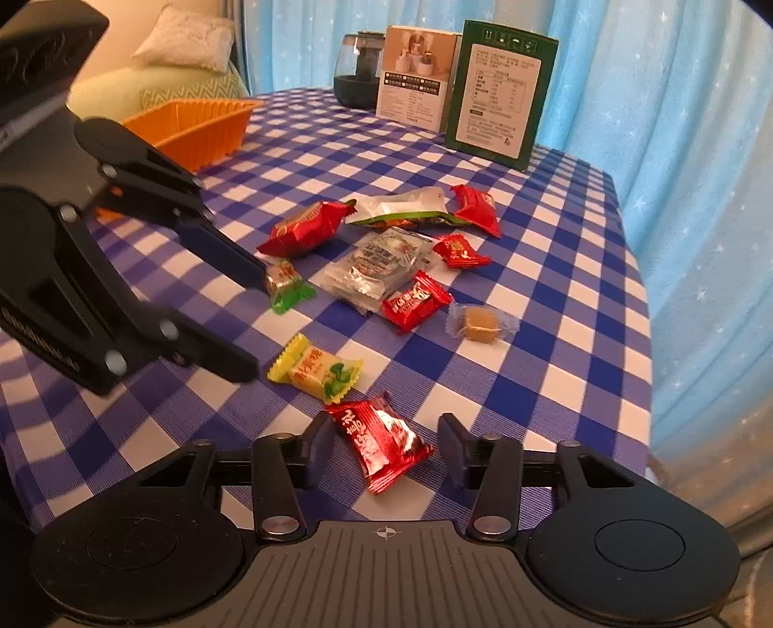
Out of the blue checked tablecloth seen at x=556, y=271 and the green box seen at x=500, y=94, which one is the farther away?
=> green box
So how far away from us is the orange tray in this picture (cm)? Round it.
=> 31
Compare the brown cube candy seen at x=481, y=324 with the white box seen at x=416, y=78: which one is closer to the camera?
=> brown cube candy
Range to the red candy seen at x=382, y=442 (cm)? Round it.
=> 15
